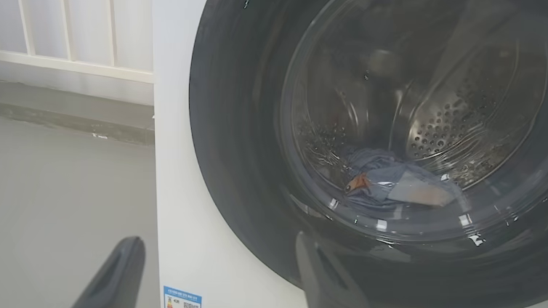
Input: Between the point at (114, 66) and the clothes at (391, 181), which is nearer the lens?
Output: clothes at (391, 181)
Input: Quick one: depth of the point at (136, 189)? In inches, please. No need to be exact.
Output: 37
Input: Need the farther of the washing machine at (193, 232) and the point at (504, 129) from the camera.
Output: washing machine at (193, 232)
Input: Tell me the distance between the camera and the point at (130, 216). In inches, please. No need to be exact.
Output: 33
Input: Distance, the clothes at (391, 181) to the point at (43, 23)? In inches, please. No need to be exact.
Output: 44
